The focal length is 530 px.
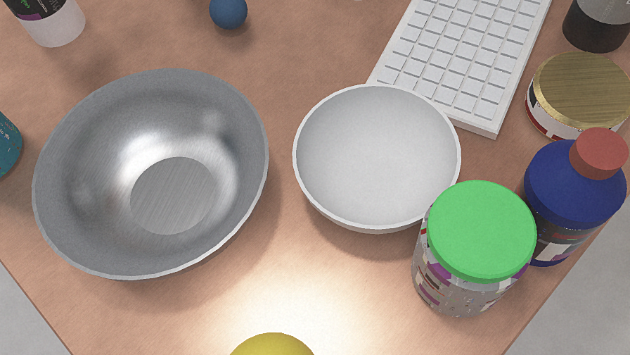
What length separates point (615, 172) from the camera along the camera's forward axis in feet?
1.059

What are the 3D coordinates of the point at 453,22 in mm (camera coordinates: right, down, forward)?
(138, -154, 528)

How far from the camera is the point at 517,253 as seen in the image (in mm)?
329

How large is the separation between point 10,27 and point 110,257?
1.083 ft

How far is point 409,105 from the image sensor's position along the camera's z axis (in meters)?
0.457

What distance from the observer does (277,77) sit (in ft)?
1.745

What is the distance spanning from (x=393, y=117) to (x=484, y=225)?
0.161m

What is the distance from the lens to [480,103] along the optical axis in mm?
481

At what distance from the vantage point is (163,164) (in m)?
0.490

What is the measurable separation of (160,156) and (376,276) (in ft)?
0.743

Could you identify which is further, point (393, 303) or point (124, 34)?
point (124, 34)

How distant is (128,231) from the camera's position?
45.9 cm

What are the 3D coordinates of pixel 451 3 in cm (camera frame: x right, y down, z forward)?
(13.9, -17.6, 53.8)

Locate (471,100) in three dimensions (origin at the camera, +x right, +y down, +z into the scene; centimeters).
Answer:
(14.3, -7.0, 48.3)

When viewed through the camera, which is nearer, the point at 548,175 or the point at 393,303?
the point at 548,175

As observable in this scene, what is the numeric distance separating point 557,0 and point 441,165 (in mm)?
253

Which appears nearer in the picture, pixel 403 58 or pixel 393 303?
pixel 393 303

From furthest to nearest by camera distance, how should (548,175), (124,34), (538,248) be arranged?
(124,34) → (538,248) → (548,175)

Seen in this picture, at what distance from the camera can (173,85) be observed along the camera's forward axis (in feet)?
1.572

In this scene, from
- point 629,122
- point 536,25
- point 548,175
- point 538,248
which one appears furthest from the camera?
point 536,25

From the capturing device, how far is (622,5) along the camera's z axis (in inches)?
18.22

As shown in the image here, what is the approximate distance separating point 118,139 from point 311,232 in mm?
198

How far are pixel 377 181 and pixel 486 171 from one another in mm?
97
